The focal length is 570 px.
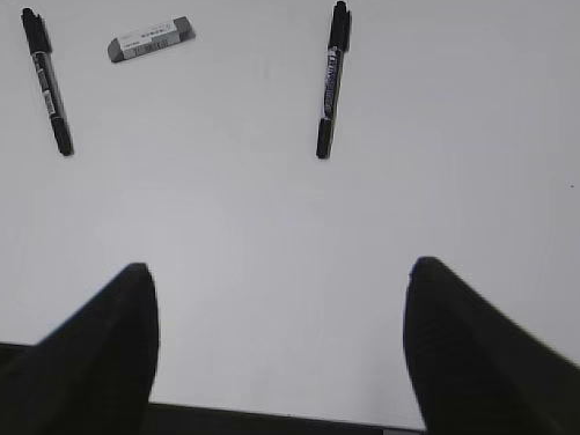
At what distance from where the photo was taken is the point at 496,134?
392 millimetres

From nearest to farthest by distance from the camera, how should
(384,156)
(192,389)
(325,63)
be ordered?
(192,389), (384,156), (325,63)

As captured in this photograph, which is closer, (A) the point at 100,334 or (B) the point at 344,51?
(A) the point at 100,334

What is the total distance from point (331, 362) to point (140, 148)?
7.54 inches

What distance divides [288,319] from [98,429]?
25.4 centimetres

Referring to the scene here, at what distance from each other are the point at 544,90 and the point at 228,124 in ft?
0.748

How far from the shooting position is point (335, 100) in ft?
1.309

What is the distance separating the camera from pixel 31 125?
399 millimetres

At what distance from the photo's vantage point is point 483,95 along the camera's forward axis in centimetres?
40.6

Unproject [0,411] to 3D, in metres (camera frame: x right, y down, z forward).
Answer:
(-0.035, 0.023, 0.071)

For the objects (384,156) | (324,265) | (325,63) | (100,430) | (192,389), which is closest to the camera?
(100,430)

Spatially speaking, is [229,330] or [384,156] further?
[384,156]

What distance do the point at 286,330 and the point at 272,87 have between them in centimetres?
17.8

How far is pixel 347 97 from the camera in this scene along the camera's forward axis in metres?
0.407

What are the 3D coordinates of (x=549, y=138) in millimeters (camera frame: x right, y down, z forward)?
(178, -55, 391)

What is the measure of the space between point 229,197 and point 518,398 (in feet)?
1.018

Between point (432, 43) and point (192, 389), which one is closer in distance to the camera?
point (192, 389)

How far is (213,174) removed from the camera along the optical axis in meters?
0.381

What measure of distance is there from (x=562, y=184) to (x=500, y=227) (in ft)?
0.179

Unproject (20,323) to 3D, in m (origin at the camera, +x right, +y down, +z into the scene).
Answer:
(-0.159, 0.062, 0.341)

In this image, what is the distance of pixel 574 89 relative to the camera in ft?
1.337

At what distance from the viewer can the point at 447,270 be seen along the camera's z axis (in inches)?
4.50

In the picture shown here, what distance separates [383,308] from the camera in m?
0.342
